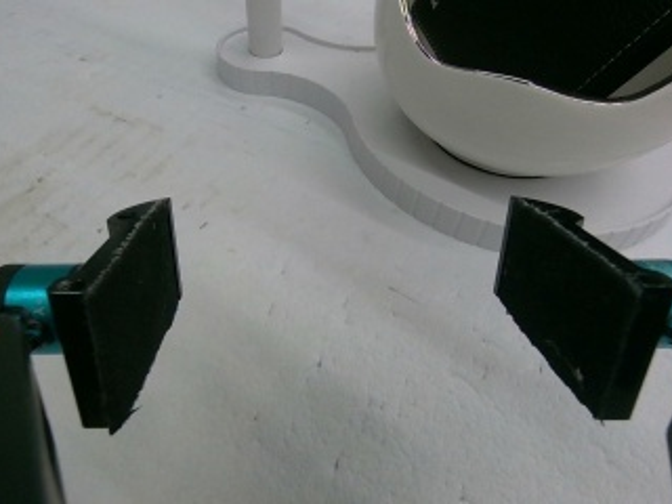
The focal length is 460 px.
straight-line distance the spot at pixel (603, 141) to the white bowl at (532, 127):
24 mm
the spot at pixel (49, 74) vs the white bowl at (532, 127) depth delta:
104 mm
Distance (the spot at pixel (393, 257), the spot at pixel (206, 118)):
130 mm
spatial distance the spot at pixel (311, 198) to the spot at pixel (49, 74):
188 mm
measured depth of the spot at pixel (311, 198):
210 mm
the spot at pixel (68, 93) depth value:
250 mm
